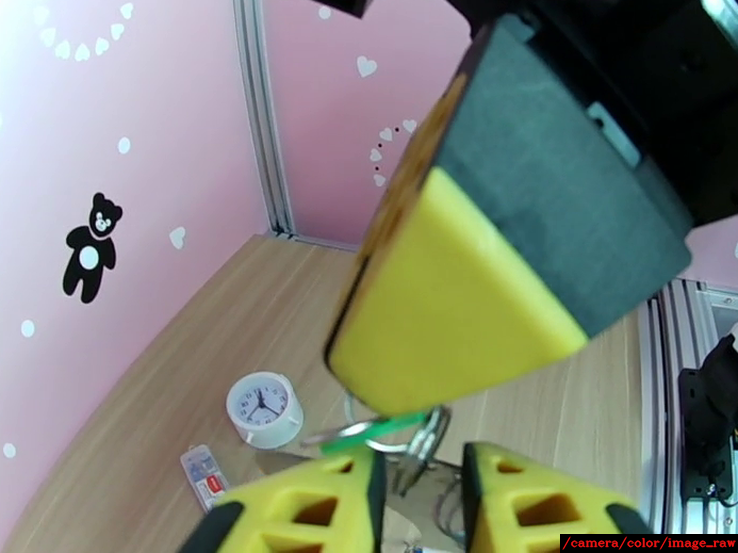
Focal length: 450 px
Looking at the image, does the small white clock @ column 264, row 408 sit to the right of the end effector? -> no
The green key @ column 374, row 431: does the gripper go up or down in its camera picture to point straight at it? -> up
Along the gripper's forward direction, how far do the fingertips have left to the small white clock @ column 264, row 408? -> approx. 26.6 cm
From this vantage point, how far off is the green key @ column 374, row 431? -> approx. 7.6 cm
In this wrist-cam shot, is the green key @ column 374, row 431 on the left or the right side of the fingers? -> left
